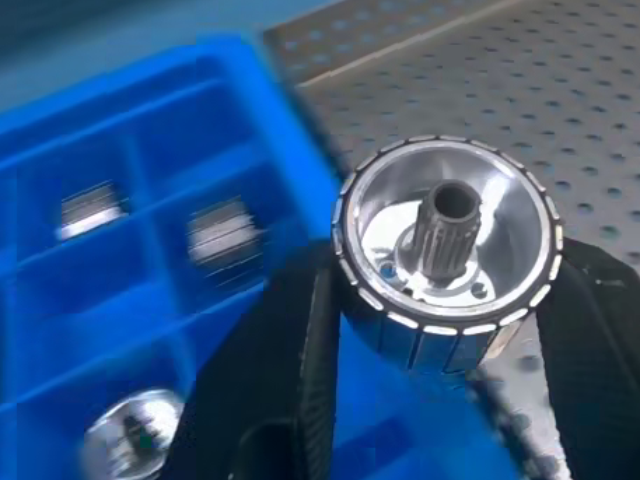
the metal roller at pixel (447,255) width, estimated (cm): 4
